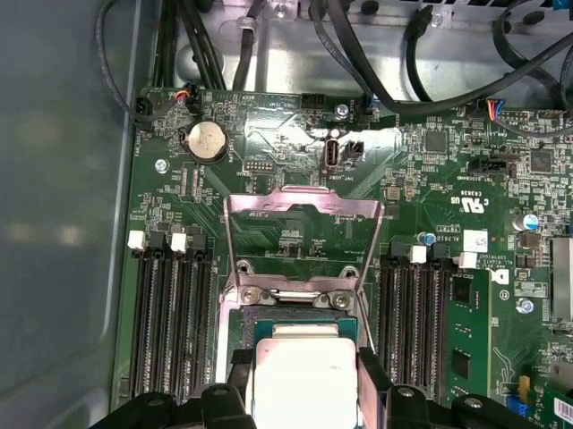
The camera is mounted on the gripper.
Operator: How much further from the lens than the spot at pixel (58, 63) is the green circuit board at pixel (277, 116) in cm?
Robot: 6.4 cm
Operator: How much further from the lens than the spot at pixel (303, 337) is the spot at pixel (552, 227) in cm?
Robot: 3.8 cm
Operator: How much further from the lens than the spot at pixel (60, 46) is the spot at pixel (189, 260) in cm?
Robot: 5.2 cm
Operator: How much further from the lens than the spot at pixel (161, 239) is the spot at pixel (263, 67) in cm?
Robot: 4.2 cm
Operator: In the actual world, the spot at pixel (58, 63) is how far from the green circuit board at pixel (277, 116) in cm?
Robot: 10.2 cm
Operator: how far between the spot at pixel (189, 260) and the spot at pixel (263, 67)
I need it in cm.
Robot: 12.0 cm
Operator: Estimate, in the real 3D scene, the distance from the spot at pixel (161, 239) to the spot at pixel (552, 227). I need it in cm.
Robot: 20.3 cm
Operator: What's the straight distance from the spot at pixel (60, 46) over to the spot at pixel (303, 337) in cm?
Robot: 14.7 cm
